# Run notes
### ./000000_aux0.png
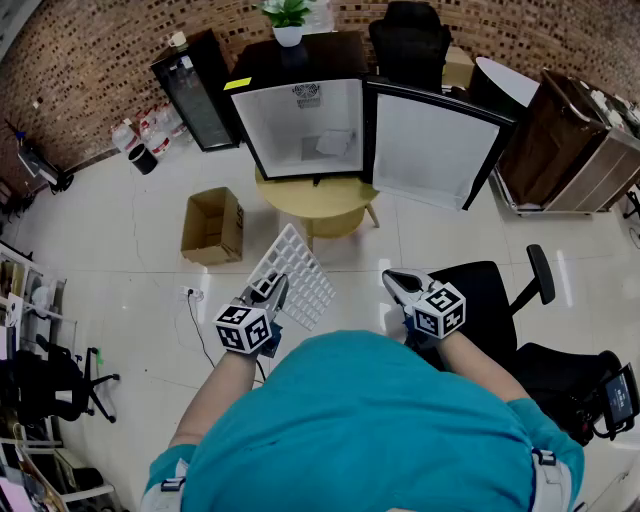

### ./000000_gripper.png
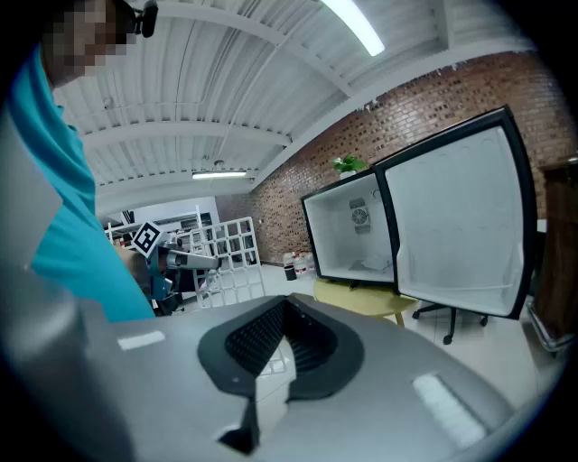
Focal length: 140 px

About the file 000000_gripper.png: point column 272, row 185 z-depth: 11.9 feet
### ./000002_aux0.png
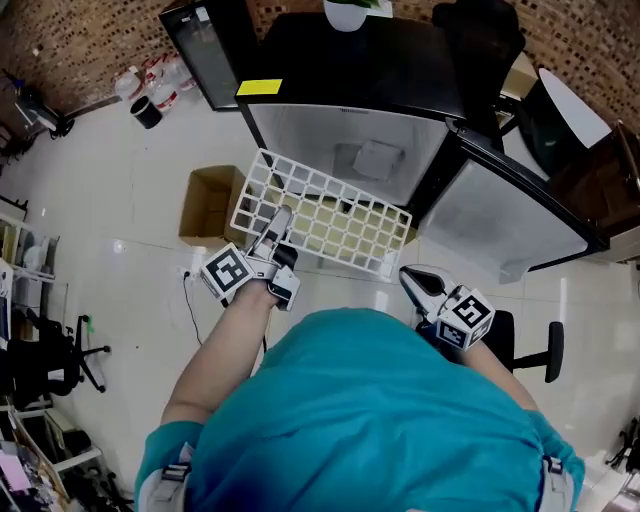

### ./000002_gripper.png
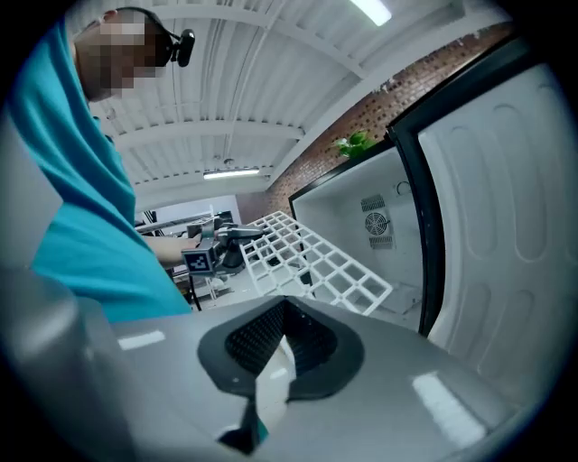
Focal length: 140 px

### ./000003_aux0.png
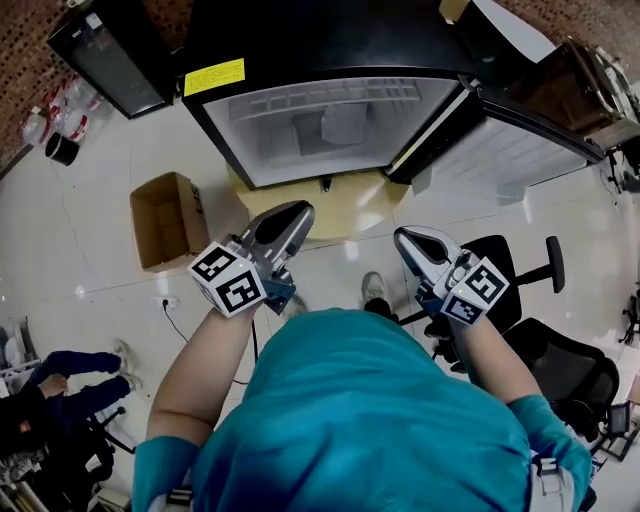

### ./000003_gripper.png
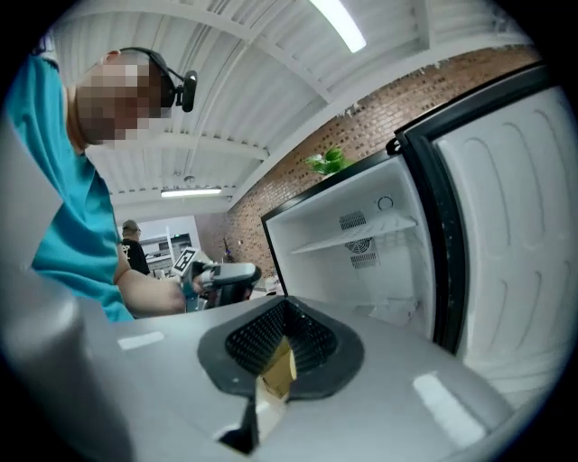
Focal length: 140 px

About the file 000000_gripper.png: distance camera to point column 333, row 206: 2.5 feet
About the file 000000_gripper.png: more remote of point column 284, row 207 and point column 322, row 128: point column 284, row 207
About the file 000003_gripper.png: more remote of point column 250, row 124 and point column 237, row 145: point column 237, row 145
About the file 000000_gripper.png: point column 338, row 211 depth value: 2.5 feet
